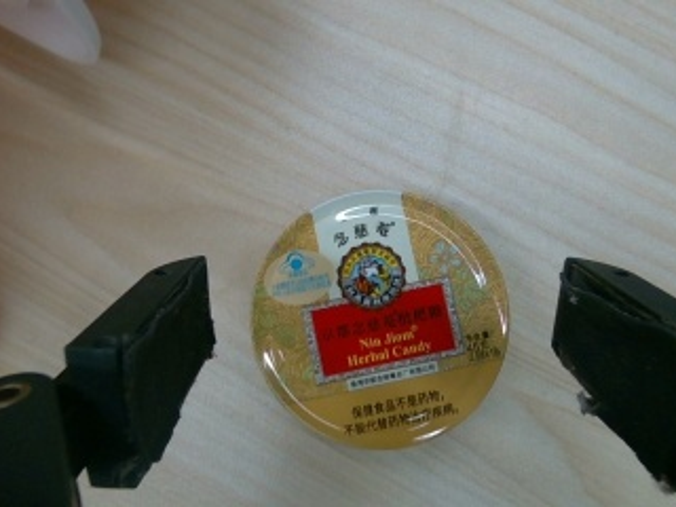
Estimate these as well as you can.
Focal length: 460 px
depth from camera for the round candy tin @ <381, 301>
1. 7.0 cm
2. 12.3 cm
2. 12.3 cm

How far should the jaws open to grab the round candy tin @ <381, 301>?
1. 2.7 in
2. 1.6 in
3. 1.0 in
1. 2.7 in

